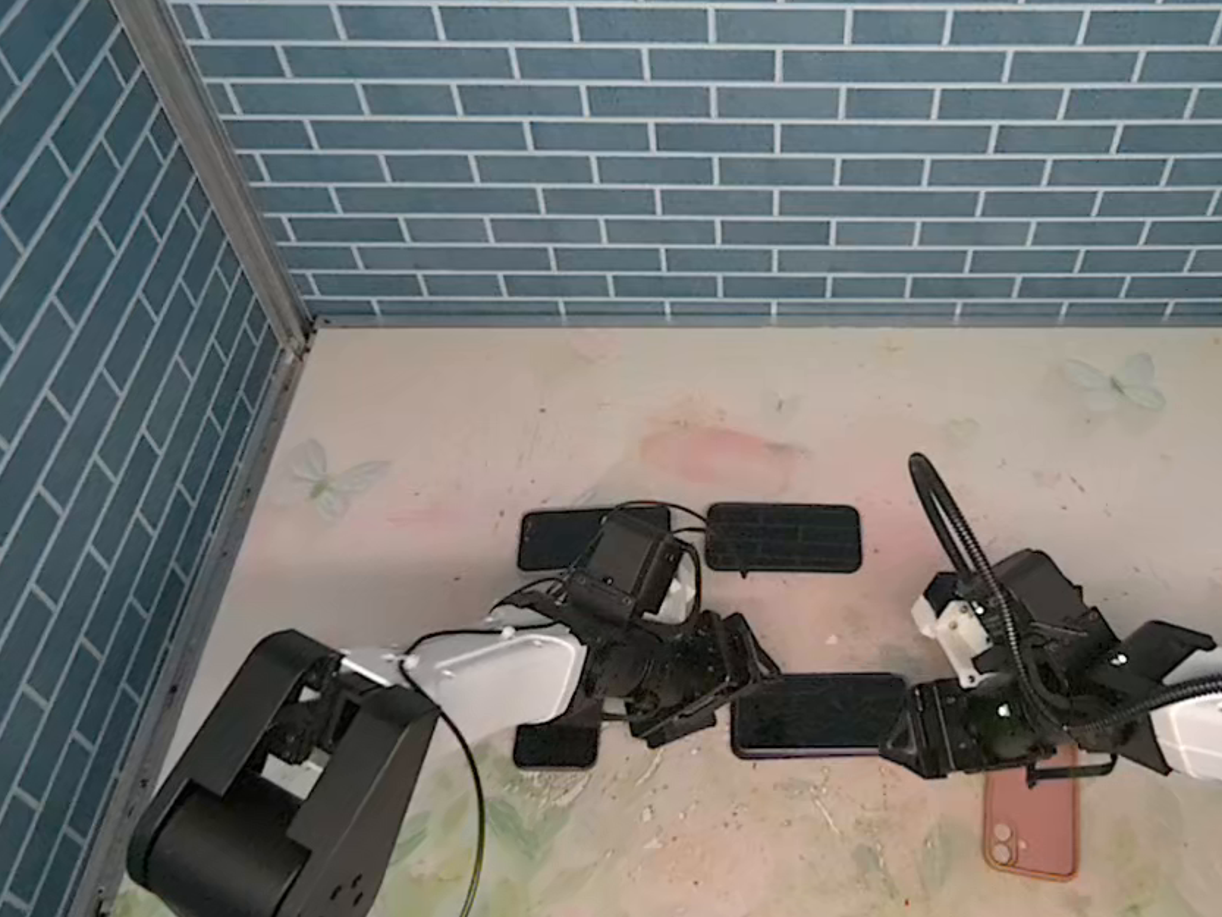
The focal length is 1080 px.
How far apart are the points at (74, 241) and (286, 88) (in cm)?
25.8
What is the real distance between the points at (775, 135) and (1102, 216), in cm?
36.6
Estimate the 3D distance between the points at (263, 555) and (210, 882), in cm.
63.6
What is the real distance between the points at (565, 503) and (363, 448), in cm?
23.0
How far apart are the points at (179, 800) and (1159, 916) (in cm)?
70.1
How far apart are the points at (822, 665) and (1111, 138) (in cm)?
59.6
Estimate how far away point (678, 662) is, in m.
0.815
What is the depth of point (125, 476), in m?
0.945
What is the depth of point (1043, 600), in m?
0.695
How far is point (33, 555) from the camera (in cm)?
82.9
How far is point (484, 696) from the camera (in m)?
0.579
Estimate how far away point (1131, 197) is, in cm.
114.3
